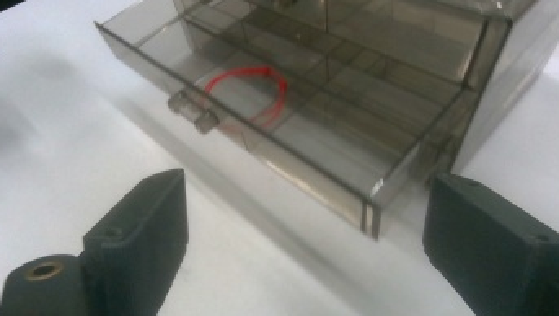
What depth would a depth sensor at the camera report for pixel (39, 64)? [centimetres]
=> 33.9 cm.
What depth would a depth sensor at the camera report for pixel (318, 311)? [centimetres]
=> 16.8 cm.
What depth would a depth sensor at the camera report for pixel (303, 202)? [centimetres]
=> 20.6 cm.
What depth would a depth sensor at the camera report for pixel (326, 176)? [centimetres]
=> 13.6 cm.
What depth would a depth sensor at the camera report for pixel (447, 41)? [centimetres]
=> 13.8 cm.
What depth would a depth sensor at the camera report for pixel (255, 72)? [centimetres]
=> 28.3 cm.
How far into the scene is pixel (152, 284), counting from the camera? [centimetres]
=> 7.3 cm.
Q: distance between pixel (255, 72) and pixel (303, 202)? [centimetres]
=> 12.6 cm.
